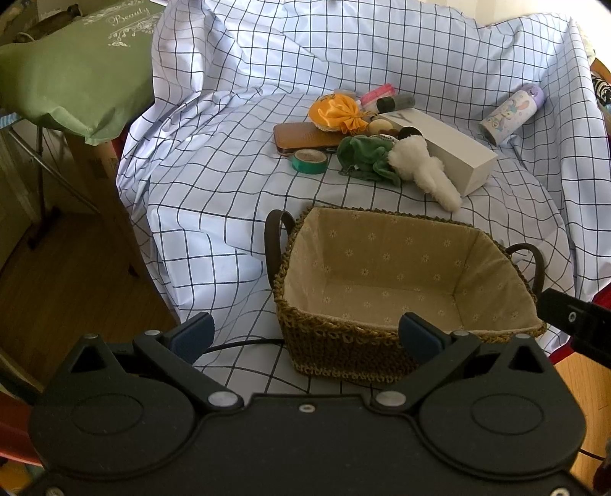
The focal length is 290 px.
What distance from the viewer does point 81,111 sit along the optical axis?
263mm

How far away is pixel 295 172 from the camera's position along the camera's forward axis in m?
0.366

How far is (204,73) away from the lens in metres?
0.415

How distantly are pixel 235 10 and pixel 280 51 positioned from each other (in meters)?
0.156

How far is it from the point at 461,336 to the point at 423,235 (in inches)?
9.86

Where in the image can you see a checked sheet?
(237,183)

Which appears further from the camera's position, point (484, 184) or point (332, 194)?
point (484, 184)

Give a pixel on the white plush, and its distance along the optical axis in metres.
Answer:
[424,172], 0.307 metres

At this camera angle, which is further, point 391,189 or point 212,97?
point 212,97

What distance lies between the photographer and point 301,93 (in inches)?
22.28

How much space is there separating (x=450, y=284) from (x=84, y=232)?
1.514m

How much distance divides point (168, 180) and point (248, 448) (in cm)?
39.8

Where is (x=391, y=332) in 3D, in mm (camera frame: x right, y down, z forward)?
(54, 54, 172)

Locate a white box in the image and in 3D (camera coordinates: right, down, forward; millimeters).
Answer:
(451, 149), at (194, -135, 336)

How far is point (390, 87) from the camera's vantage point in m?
0.424

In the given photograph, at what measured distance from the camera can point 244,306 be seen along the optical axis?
311 mm

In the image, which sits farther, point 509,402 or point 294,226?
point 294,226

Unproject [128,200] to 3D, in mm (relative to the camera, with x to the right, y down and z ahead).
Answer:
(-318, -85, 427)

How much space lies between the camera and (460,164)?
1.060 ft

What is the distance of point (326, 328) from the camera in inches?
7.03

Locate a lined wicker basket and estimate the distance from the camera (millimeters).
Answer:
(382, 343), 175 millimeters

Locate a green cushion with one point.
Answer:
(76, 69)
